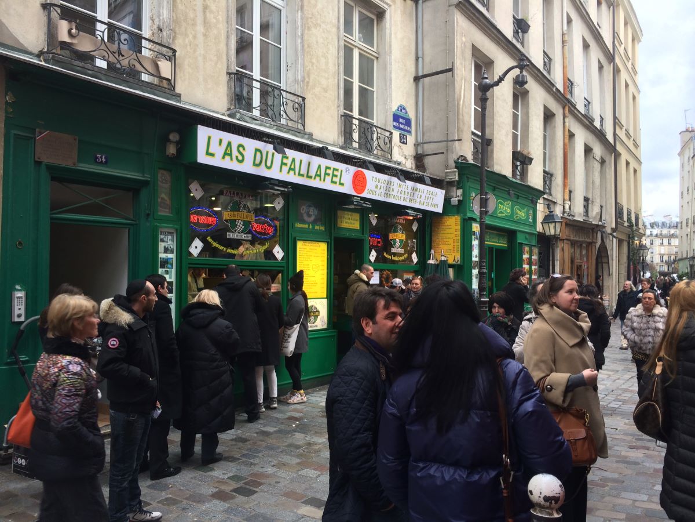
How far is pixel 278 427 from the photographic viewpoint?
22.2 ft

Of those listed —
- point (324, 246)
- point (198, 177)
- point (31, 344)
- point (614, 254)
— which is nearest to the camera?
point (31, 344)

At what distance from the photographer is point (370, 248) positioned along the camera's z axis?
412 inches

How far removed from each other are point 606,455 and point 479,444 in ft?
7.27

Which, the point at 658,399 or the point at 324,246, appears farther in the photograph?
the point at 324,246

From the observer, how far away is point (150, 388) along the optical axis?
4.16 metres

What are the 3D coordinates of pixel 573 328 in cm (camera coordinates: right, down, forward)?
(144, 43, 364)

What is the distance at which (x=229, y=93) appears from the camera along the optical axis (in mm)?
7668

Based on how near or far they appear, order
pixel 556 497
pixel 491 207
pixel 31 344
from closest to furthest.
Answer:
pixel 556 497
pixel 31 344
pixel 491 207

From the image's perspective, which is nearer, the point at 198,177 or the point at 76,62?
the point at 76,62

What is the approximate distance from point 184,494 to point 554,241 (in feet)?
50.8

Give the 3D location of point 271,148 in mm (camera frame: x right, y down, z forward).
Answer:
(-1027, -1531, 7770)

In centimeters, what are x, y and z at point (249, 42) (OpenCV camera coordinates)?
(-141, -314, 820)

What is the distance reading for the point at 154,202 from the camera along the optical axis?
6.72 m

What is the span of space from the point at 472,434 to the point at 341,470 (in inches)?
30.4

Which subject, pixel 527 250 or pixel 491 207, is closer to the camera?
pixel 491 207

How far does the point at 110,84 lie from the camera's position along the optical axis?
5.95 meters

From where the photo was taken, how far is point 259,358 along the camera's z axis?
7.40 m

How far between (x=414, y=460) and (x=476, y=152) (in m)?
11.9

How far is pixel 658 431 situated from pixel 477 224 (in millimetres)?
9757

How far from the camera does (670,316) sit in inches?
119

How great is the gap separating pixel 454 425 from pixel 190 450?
4277 millimetres

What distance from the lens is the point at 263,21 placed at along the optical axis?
27.9 feet
